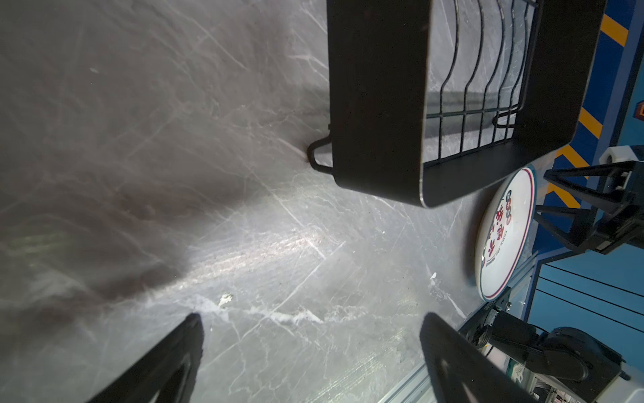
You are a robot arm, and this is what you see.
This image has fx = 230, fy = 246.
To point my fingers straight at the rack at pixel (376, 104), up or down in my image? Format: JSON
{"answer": "up"}
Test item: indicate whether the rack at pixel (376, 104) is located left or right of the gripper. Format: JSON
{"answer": "right"}
